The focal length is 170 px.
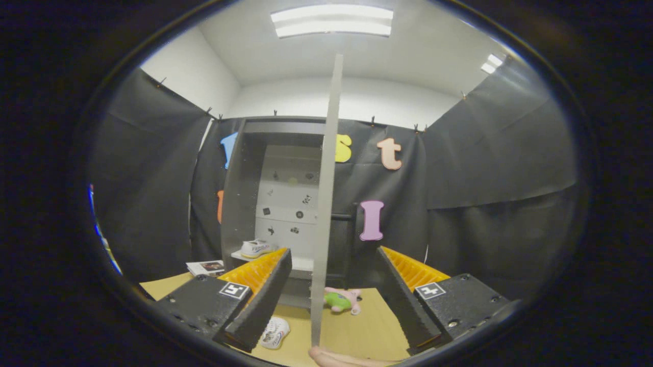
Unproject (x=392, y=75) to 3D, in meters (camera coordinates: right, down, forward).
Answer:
(0.552, -1.204, 1.103)

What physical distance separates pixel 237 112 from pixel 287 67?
0.665 meters

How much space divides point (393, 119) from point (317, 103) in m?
0.584

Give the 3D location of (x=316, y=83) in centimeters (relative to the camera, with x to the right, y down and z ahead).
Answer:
(-13.7, -110.0, 120.4)

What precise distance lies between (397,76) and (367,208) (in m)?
1.411

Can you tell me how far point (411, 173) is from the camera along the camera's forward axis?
2.681ft

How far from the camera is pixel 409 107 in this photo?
1109 mm

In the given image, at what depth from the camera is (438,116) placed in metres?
1.093

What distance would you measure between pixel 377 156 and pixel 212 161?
985 millimetres

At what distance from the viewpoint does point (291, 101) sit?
44.99 inches

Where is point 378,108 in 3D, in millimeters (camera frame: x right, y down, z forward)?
(356, -707, 1091)

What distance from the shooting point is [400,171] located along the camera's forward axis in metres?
0.798

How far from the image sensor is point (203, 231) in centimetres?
76.5

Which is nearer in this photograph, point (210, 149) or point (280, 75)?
point (210, 149)

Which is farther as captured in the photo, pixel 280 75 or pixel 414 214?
pixel 280 75

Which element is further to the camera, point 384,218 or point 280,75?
point 280,75

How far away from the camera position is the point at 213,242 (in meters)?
0.772

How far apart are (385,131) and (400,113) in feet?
1.457

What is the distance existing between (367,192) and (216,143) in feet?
3.337

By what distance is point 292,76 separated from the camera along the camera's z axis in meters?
1.205

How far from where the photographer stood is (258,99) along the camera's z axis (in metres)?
1.182
